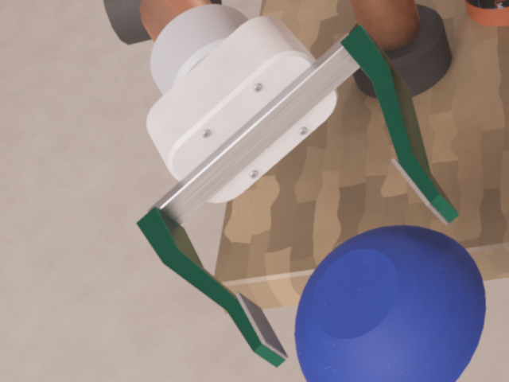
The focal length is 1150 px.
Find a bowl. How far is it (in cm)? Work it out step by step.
Position in the image: (391, 309)
Edge pixels: (298, 303), (485, 303)
Span in the image = 485 - 298 = 187 px
Physical span ~ 8.0 cm
Depth = focal length * physical span / span in the image = 1150 * 8.0 / 187 = 49.2 cm
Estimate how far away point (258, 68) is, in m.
0.56
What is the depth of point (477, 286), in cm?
47.5
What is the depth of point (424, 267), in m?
0.47
